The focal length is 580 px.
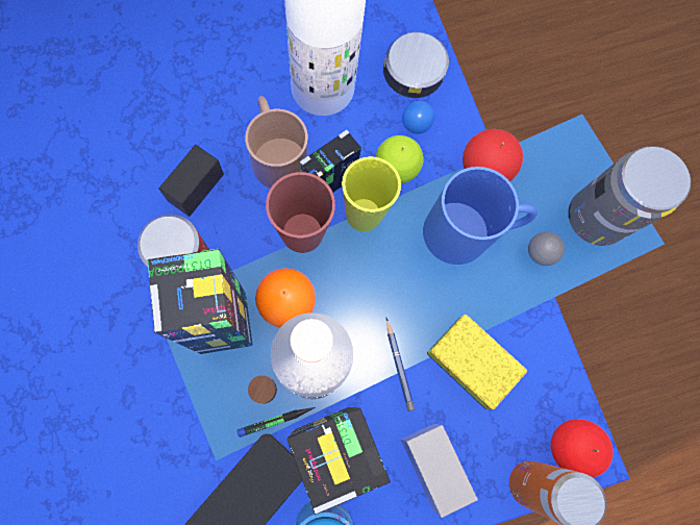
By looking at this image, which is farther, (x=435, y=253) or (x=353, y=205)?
(x=435, y=253)

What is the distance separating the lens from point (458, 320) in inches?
27.86

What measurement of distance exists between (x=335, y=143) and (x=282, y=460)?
14.85 inches

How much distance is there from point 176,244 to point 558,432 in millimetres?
477

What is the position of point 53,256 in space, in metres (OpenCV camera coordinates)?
(-0.380, -0.007, 0.726)

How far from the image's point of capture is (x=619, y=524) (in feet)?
4.679

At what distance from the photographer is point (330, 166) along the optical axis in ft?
2.230

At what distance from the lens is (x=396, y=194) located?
655mm

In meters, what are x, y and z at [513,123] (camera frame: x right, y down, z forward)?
(0.457, -0.392, 1.667)

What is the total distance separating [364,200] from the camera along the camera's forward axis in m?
0.761

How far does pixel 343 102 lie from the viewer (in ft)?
2.560

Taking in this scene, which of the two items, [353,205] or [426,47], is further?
[426,47]

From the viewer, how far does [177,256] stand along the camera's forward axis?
1.687ft

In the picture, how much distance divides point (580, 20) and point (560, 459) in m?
1.509

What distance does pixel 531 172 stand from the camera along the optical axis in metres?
0.789

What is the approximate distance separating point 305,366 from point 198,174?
1.137 feet

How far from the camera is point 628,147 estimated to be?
1669mm

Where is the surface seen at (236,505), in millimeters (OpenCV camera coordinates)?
(-129, 278, 659)

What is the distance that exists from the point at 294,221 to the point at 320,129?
0.137 meters

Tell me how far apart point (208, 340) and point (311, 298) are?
0.137 metres
